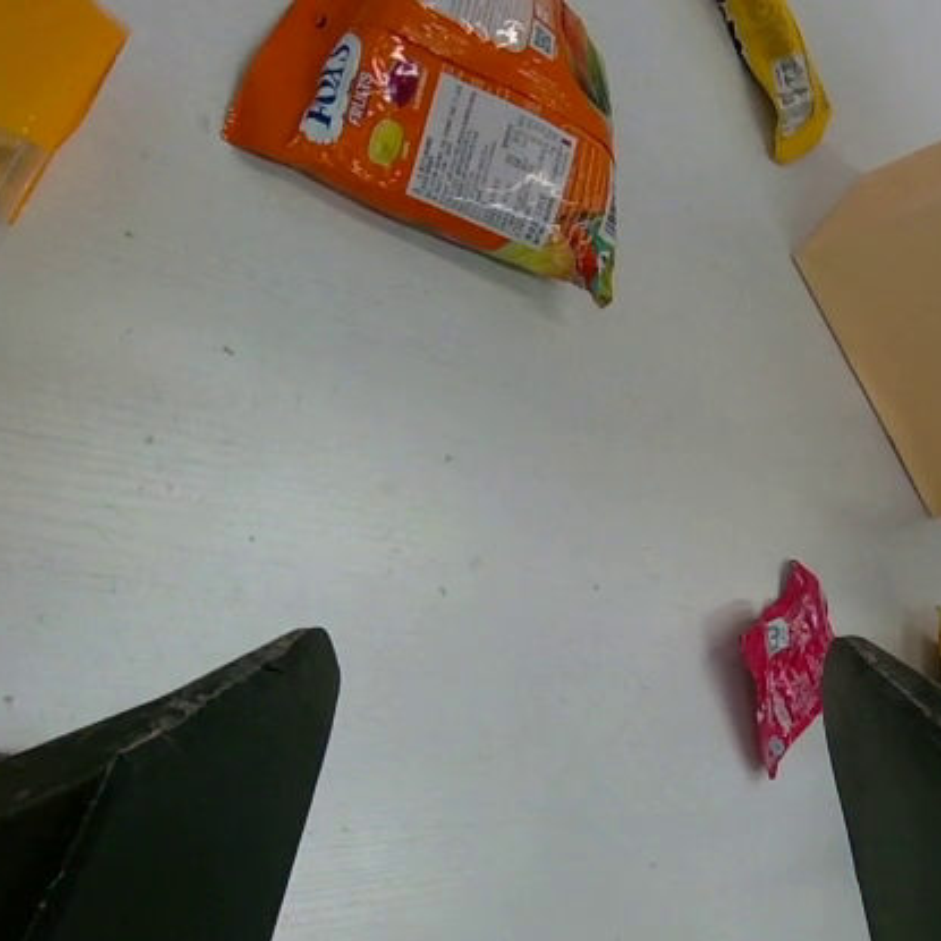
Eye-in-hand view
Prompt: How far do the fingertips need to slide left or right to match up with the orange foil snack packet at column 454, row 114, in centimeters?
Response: 5.5 to the left

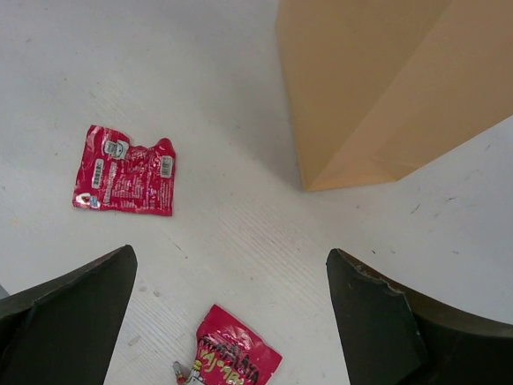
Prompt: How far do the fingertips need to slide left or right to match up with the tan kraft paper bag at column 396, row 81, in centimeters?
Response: 8.3 to the right

